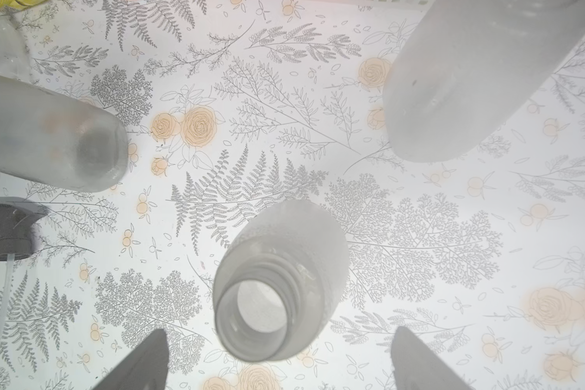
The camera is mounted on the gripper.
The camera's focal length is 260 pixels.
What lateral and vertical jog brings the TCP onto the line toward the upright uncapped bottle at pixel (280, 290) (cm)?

Right: 0.1 cm, then up: 2.4 cm

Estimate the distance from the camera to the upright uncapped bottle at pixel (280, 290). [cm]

Approx. 8.5 cm

